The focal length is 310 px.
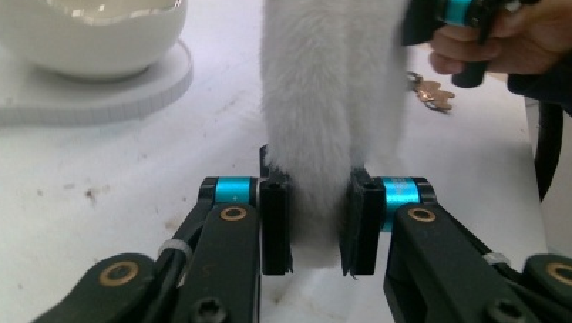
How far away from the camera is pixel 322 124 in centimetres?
9.1

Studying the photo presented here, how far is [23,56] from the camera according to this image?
7.94 inches

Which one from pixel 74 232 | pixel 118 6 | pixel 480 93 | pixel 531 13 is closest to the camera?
pixel 74 232

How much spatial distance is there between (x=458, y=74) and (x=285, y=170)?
0.218 metres

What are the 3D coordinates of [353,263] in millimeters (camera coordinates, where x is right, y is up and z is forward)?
(20, -30, 91)

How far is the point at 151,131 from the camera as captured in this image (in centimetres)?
22.3

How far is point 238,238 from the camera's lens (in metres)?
0.066

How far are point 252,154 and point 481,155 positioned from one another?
0.223m

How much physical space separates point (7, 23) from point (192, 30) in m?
0.208

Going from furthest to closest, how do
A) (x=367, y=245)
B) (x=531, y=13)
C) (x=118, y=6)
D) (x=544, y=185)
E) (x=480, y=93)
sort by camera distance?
(x=480, y=93)
(x=544, y=185)
(x=118, y=6)
(x=531, y=13)
(x=367, y=245)

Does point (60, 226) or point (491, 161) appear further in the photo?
point (491, 161)

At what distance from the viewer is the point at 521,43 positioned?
0.744 ft

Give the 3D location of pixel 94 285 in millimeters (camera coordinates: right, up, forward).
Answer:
(-33, -22, 53)

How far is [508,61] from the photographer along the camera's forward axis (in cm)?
23.9

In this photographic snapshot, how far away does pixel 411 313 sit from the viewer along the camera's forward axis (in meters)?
0.073

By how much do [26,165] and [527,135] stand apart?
0.460 meters

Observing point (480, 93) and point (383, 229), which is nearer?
point (383, 229)

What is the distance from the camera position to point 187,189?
0.192 meters

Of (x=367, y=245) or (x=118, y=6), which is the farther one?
(x=118, y=6)

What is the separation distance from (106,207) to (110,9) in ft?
0.581

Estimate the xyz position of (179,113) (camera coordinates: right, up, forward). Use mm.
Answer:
(-85, 39, 246)

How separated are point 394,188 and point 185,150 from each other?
16.6cm

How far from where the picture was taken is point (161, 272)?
0.060 meters
